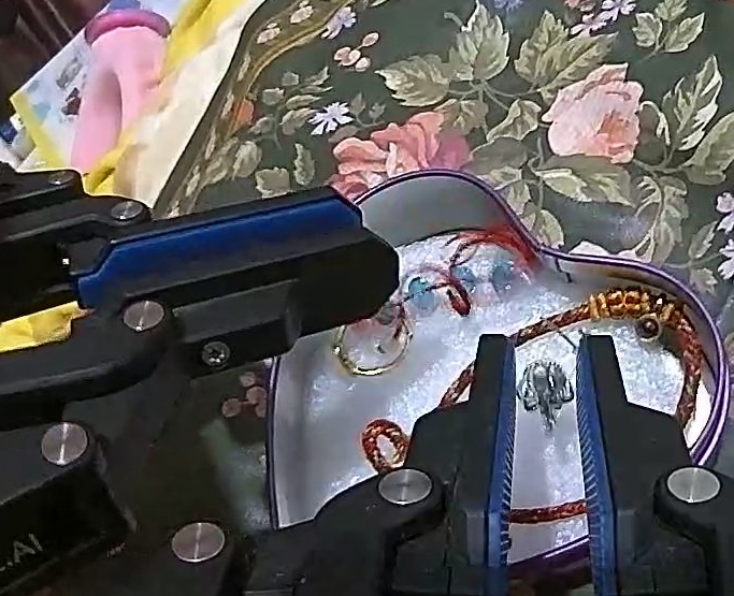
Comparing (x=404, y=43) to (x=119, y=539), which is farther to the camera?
(x=404, y=43)

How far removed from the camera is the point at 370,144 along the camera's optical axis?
0.685 ft

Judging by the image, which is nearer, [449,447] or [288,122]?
[449,447]

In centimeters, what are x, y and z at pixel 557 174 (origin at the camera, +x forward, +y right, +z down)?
(18.0, 5.4, -3.5)

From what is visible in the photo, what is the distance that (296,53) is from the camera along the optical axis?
0.258 m

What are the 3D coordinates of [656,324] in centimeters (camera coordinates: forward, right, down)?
(13.1, 6.0, 0.7)

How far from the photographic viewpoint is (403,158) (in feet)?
0.663

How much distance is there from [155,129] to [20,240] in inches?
9.21

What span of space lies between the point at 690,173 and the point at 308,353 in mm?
110

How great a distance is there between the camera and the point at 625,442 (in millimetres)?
88

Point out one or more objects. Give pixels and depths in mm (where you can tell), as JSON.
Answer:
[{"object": "braided orange-gold bracelet", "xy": [620, 304]}, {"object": "gold ring", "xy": [373, 346]}, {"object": "heart-shaped purple tin", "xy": [711, 346], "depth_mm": 116}]

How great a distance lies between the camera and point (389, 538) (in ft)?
0.251

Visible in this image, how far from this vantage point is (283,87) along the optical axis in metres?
0.245

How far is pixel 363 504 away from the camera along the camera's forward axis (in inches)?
3.23

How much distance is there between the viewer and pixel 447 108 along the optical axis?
0.209 m

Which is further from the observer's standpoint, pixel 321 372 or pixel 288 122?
pixel 288 122

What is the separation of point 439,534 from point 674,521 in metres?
0.029

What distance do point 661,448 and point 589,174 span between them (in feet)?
0.360
